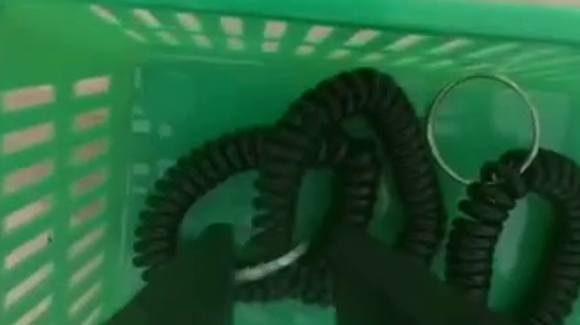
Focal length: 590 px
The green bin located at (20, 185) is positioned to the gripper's left.
